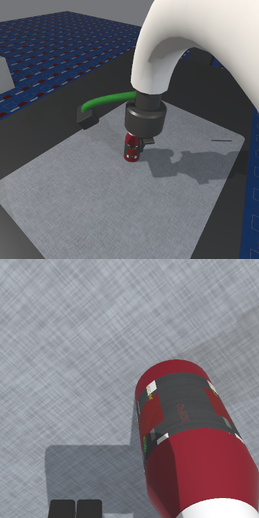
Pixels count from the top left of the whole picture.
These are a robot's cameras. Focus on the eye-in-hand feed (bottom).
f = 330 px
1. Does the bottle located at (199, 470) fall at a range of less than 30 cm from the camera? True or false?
True
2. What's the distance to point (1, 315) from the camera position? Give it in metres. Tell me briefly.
The z-distance from the camera to point (1, 315) is 0.164 m.
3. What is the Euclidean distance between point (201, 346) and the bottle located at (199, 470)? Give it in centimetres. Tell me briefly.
The vector from point (201, 346) to the bottle located at (199, 470) has a length of 8.1 cm.
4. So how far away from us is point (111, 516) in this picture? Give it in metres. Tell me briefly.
The z-distance from the camera to point (111, 516) is 0.246 m.
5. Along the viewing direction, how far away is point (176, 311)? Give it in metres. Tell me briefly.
Point (176, 311) appears at a camera distance of 0.169 m.
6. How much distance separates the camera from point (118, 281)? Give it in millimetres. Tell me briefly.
In camera coordinates, point (118, 281) has a depth of 160 mm.
